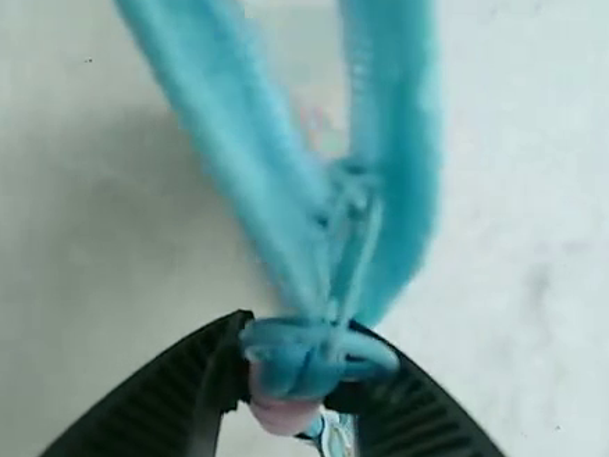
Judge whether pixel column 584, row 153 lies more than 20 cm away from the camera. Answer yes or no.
yes
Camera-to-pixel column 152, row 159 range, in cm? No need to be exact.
Roughly 28 cm.
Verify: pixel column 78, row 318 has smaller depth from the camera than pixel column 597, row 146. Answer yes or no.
yes
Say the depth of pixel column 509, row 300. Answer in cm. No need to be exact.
It's about 27 cm away.
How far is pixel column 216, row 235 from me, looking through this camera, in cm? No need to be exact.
That's 27 cm.
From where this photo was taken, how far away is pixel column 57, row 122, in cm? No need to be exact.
Looks like 28 cm.
